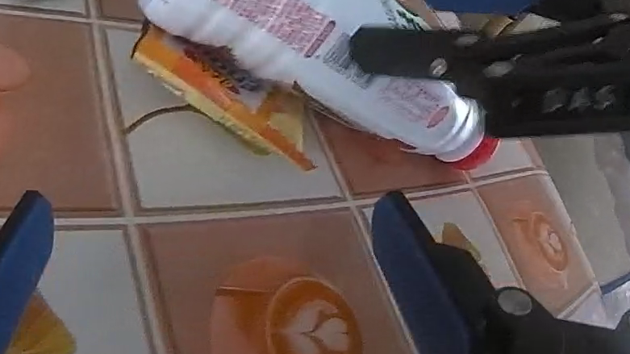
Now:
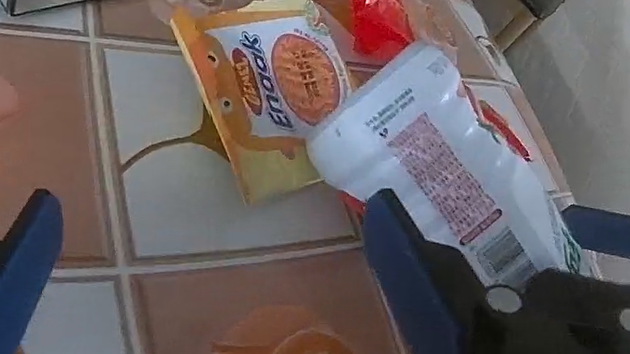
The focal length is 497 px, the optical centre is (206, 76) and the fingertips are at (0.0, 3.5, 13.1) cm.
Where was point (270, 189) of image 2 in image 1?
[265, 152]
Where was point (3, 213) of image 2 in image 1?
[16, 171]
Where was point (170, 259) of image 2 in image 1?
[174, 211]
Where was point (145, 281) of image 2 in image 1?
[151, 229]
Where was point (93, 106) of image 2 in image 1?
[97, 77]
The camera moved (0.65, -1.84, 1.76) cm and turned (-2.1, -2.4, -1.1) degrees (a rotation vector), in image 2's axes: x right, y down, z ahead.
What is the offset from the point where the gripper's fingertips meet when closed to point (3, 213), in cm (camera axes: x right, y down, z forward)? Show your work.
Match in image 1: (16, 171)
Lens distortion: too large to triangulate
Depth ≈ 13.9 cm
Right of the camera ≈ -6.2 cm
Down from the camera ≈ 4.2 cm
From the fingertips = (right, down, depth) - fingertips = (-6.2, 4.2, 13.9) - (0.0, 3.5, 13.1) = (-6.2, 0.7, 0.8) cm
Between the fingers? no
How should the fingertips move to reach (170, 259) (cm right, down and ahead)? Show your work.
Match in image 1: (174, 211)
Lens distortion: too large to triangulate
Depth ≈ 15.1 cm
Right of the camera ≈ -1.2 cm
Down from the camera ≈ 5.9 cm
From the fingertips = (right, down, depth) - fingertips = (-1.2, 5.9, 15.1) - (0.0, 3.5, 13.1) = (-1.2, 2.4, 2.0) cm
Between the fingers? no
